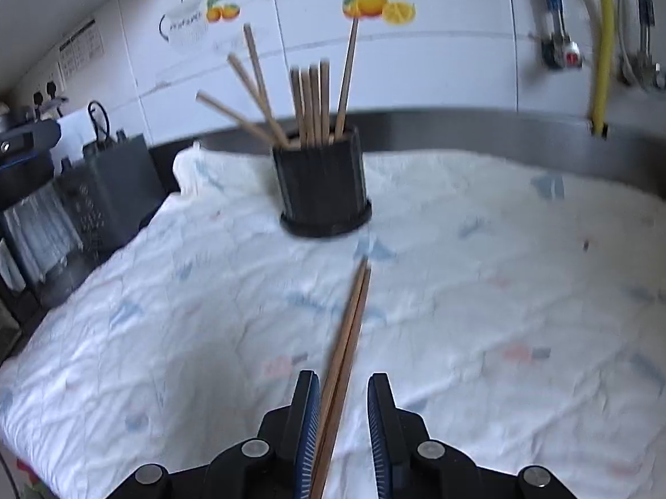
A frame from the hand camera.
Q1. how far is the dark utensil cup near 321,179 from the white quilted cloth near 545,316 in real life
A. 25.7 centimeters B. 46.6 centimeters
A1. A. 25.7 centimeters

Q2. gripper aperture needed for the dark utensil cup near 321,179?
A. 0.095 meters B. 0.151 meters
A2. A. 0.095 meters

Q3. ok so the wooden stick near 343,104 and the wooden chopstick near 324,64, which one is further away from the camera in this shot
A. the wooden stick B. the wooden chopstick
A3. A. the wooden stick

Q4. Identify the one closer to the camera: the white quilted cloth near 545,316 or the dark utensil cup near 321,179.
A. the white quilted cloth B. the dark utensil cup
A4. A. the white quilted cloth

